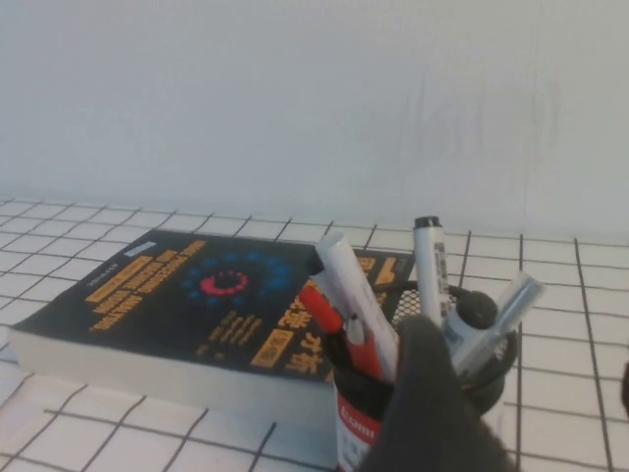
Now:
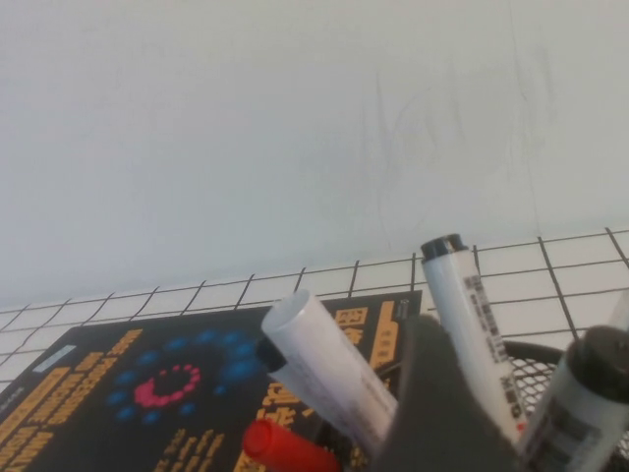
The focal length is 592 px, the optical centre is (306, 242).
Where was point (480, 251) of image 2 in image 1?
[473, 236]
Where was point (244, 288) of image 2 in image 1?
[282, 227]
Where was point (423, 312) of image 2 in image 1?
[414, 269]
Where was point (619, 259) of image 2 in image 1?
[575, 263]
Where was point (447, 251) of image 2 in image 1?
[429, 225]
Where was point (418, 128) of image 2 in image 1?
[445, 130]
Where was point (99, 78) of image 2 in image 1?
[204, 39]
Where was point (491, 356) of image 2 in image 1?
[438, 289]
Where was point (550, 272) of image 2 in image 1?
[520, 263]
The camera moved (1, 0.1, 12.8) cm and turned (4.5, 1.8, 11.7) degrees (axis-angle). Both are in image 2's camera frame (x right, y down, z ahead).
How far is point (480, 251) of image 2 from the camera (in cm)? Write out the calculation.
Match in image 1: (473, 236)
Lens distortion: small
With the camera's turn undone = (473, 236) rotated by (-4.5, -1.8, -11.7) degrees = (453, 250)
Shift in x = 453 − 480 = -27 px
Pixels from centre = 453 − 306 = 147 px
Depth = (focal length × move right − pixels from centre × move ahead) ÷ shift = (592 × 1 − 147 × 12.8) ÷ (-27) = (592 − 1881.6) ÷ (-27) = -1289.6 ÷ (-27) = 47.8 cm
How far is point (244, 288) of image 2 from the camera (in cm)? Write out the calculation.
Match in image 1: (282, 227)
Lens distortion: small
With the camera's turn undone = (282, 227) rotated by (-4.5, -1.8, -11.7) degrees = (266, 280)
Shift in x = 266 − 244 = 22 px
Pixels from centre = 266 − 306 = -40 px
Depth = (focal length × move right − pixels from centre × move ahead) ÷ shift = (592 × 1 − (-40) × 12.8) ÷ 22 = (592 − (-512)) ÷ 22 = 1104 ÷ 22 = 50.2 cm
